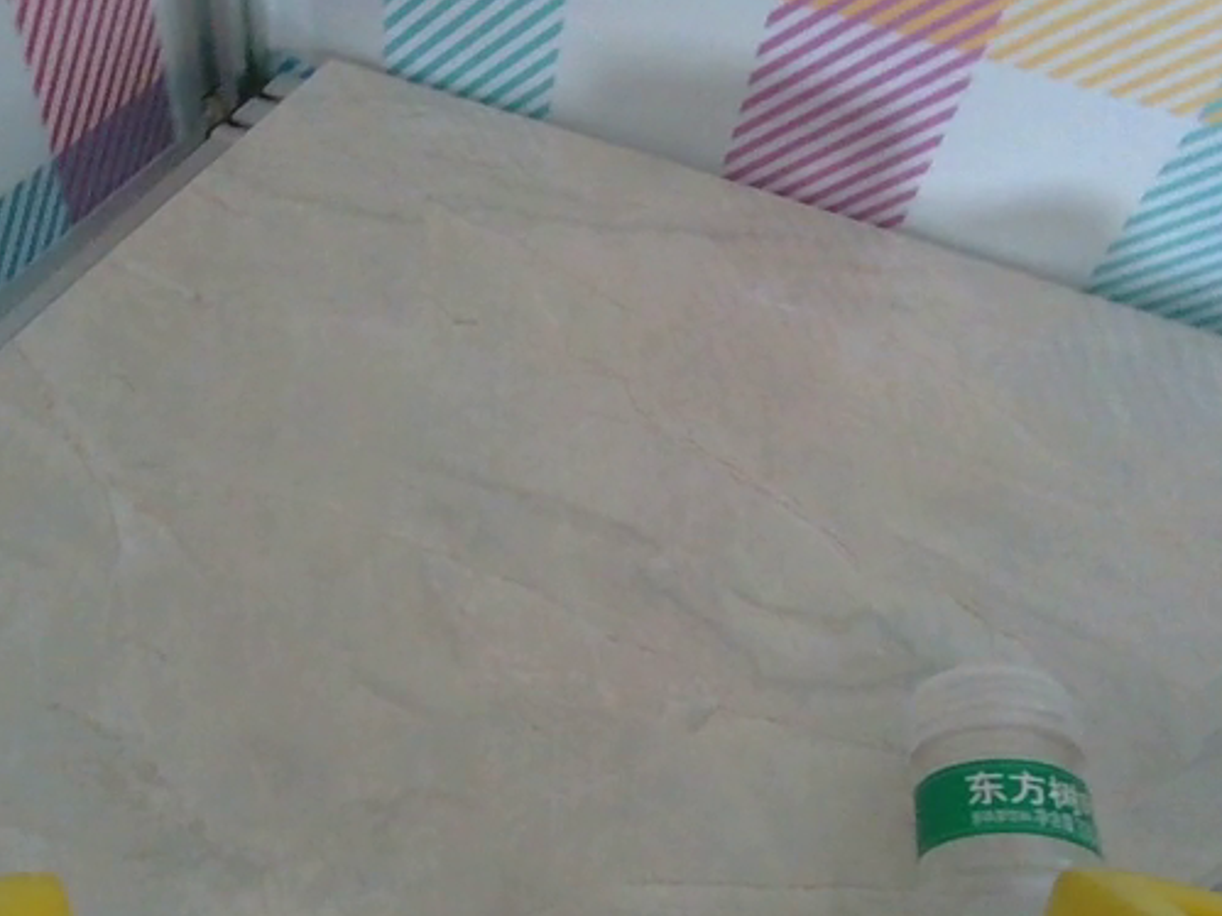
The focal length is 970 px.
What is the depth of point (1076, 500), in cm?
34.6
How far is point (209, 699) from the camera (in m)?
0.252
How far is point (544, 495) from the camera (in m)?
0.311
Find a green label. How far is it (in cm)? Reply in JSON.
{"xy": [997, 829], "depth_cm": 21.2}
